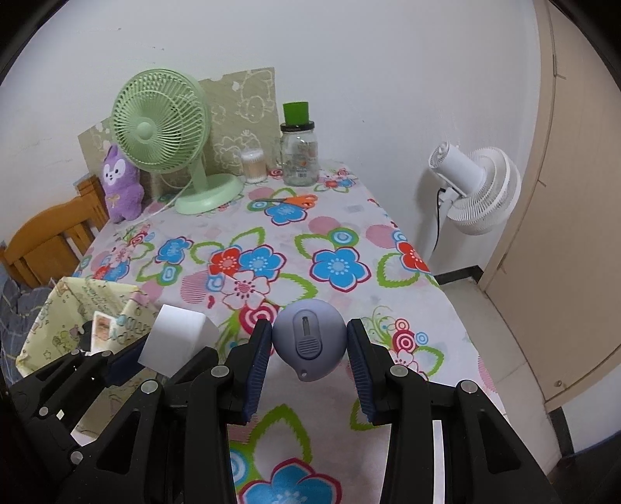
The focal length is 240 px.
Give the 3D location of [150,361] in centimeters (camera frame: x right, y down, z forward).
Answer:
(-9.4, 5.8, 11.2)

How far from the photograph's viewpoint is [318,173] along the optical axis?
1.661ft

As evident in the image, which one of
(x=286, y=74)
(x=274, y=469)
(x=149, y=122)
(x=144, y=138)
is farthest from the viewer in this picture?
(x=286, y=74)

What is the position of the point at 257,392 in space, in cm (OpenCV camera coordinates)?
(-1.9, 4.8, 8.0)

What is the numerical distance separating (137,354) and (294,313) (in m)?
0.104

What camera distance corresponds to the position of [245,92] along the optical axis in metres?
0.450

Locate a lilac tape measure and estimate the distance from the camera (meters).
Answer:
[309, 341], 0.112 meters

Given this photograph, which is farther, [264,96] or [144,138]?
[264,96]

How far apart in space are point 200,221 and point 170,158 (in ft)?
0.467

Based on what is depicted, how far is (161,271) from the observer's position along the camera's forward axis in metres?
0.336

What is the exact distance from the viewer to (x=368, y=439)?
6.49 inches

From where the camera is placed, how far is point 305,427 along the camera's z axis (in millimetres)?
179

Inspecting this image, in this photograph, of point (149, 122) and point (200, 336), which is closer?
point (200, 336)

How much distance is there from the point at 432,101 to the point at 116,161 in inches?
34.86

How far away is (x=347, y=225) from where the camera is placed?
1.285 feet

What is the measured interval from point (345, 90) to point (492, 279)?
118.9 cm

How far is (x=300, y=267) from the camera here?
12.83 inches

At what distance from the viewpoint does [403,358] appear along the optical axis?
0.725ft
